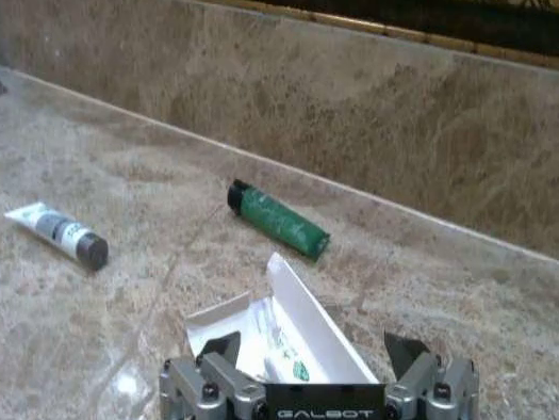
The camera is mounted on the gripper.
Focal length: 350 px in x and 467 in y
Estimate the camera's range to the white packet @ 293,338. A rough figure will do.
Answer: about 23 cm
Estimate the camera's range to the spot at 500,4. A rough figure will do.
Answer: about 25 cm
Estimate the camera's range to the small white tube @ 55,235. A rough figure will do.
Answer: about 31 cm
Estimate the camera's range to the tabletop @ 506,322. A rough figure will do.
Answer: about 26 cm
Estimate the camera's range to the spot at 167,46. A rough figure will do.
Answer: about 43 cm
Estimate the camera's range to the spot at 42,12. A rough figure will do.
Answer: about 52 cm
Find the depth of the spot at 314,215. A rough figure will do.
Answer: about 35 cm
